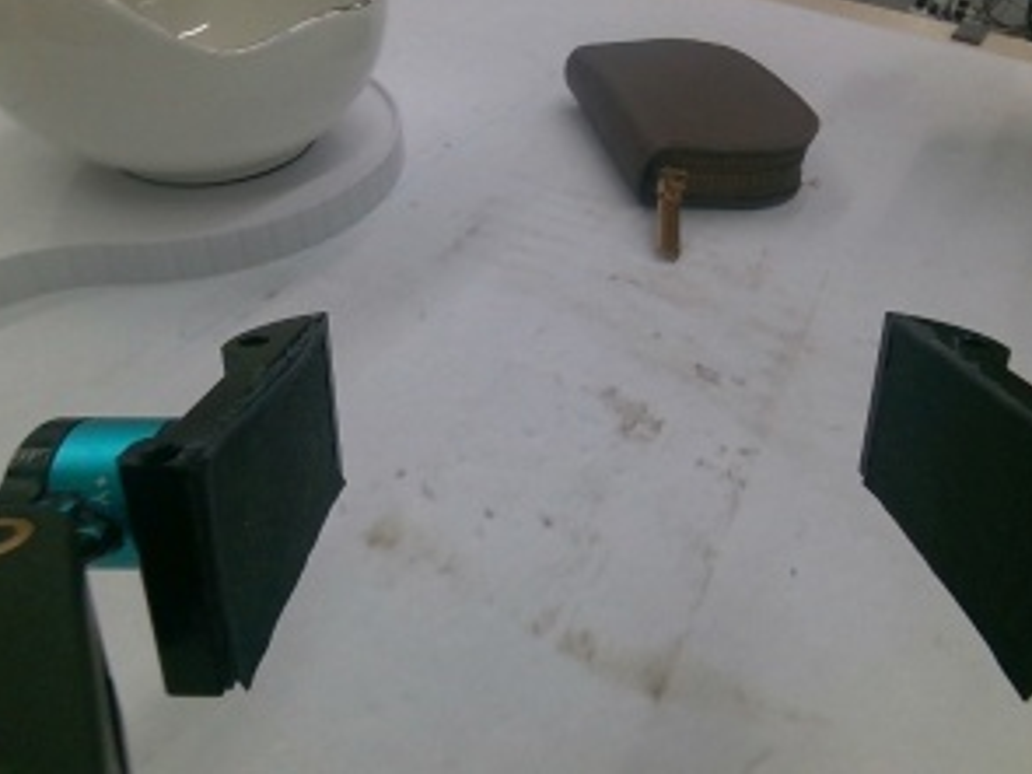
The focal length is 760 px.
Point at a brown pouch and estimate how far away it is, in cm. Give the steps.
Position in the image: (690, 110)
Opposite edges: (592, 122), (816, 122)
Size in the image = 816 - 592 = 224 px
Real size ≈ 9.1 cm
Depth = focal length × real size / size in the image = 760 × 9.1 / 224 = 30.9 cm
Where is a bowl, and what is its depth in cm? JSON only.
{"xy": [176, 47], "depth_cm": 20.8}
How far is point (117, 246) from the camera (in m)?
0.24
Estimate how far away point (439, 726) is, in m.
0.15
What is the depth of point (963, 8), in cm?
245.0
